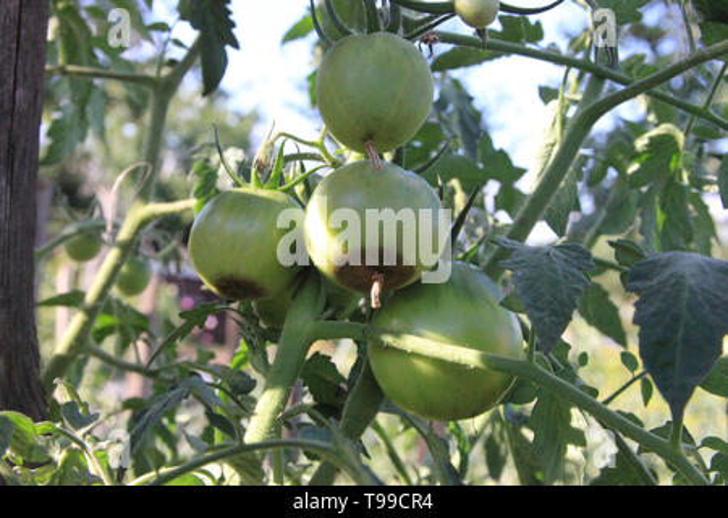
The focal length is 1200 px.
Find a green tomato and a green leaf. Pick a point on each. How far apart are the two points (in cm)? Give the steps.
Green tomato: pixel (452, 326), depth ≈ 52.1 cm
Green leaf: pixel (549, 284), depth ≈ 49.5 cm
Gap across the image ≈ 4.2 cm
Depth gap = 52.1 − 49.5 = 2.6 cm
Straight-line distance = √(gap across the image² + depth gap²) = √(4.2² + 2.6²) = 4.9 cm
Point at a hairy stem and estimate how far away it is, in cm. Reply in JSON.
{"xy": [516, 371], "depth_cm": 49.5}
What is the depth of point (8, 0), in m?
0.634
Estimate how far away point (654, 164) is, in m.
0.752
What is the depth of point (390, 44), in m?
0.501
